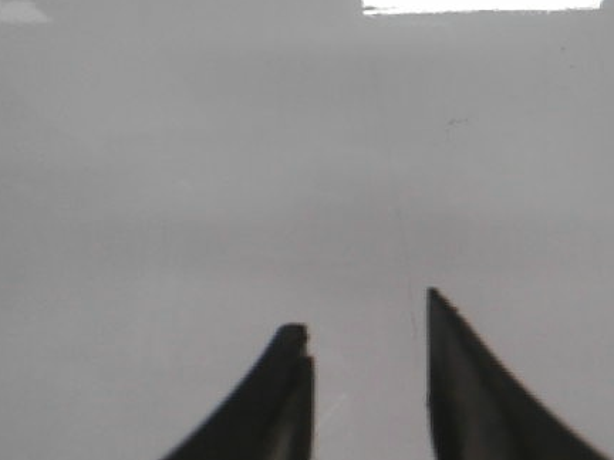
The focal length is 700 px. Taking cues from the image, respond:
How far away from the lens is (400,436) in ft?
1.15

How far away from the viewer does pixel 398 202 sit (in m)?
0.32

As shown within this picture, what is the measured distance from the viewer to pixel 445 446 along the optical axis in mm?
105

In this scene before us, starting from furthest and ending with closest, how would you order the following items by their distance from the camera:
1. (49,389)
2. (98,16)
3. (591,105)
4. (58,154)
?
1. (49,389)
2. (58,154)
3. (98,16)
4. (591,105)

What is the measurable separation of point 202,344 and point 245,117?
0.376 feet

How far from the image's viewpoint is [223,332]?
34.9cm

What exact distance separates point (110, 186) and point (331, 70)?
118 millimetres

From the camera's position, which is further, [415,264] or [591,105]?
[415,264]

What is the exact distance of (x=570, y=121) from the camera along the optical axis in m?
0.30

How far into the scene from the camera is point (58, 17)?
316mm

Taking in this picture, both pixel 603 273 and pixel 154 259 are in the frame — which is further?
pixel 154 259

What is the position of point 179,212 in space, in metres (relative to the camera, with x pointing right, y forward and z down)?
(-0.059, 0.334, -0.009)

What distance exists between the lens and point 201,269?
1.119 ft

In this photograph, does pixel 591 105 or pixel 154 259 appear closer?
pixel 591 105

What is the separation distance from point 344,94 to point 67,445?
230mm

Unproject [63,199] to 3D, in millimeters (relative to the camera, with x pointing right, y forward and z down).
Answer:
(-114, 341, -15)

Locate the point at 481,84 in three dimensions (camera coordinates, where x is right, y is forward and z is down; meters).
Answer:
(0.076, 0.297, -0.063)

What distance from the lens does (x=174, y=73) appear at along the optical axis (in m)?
0.32

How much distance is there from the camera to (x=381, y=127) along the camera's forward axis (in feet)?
1.01

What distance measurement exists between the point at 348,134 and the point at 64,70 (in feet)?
0.43

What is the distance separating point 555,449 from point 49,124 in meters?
0.30

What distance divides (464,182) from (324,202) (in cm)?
6.4

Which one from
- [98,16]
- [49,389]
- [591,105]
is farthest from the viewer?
[49,389]
